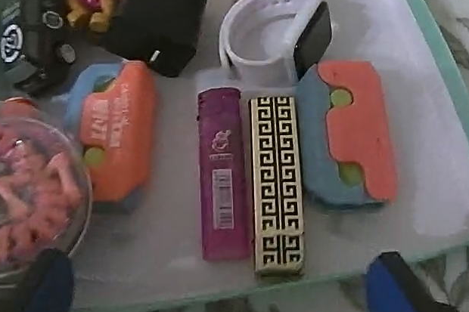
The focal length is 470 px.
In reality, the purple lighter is 2.0 centimetres wide.
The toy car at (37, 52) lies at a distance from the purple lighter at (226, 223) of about 11.8 centimetres.
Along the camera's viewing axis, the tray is 19.2 centimetres out.
